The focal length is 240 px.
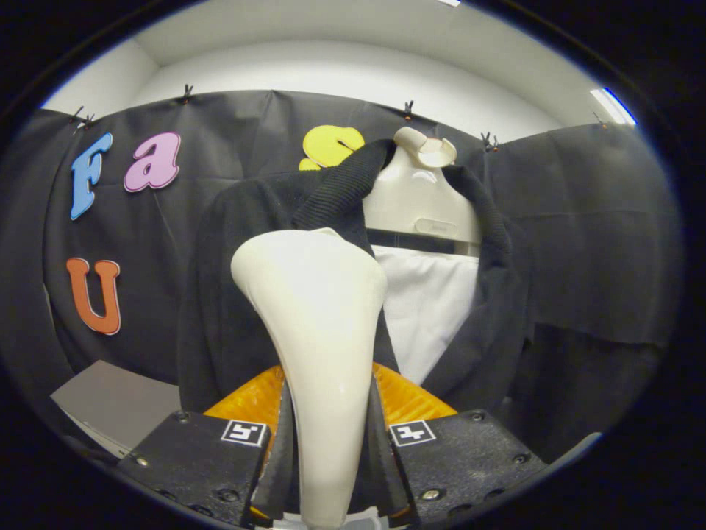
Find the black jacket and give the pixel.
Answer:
(234, 297)

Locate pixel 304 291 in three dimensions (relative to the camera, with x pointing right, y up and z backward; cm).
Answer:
(-2.3, -1.4, -11.2)

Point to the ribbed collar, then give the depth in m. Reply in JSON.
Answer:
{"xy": [335, 188], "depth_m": 0.177}

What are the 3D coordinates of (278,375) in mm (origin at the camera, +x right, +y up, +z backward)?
(-39, -68, -111)

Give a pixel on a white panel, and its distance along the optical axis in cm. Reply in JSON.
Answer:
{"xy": [431, 309], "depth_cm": 20.0}

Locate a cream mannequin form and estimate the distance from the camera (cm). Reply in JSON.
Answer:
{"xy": [420, 195], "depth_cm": 22.5}

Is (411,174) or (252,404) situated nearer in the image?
(252,404)

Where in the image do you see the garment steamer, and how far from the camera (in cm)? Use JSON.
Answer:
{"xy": [317, 331], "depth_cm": 10.5}

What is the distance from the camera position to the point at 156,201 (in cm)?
46.9

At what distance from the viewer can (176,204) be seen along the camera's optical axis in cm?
49.3

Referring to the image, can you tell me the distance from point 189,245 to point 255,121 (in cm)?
45.7

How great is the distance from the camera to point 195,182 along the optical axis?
501 mm

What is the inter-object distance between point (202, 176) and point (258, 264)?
1.950ft

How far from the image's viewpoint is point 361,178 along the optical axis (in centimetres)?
19.2

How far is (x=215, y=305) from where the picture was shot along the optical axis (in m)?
0.162

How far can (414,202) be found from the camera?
0.222 meters

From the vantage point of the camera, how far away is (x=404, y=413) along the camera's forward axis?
0.261 feet

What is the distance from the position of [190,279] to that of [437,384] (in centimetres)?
24.6

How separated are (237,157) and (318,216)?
549mm

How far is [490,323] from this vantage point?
189 millimetres

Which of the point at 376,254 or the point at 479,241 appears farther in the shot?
the point at 479,241

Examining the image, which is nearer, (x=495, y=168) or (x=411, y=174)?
(x=411, y=174)
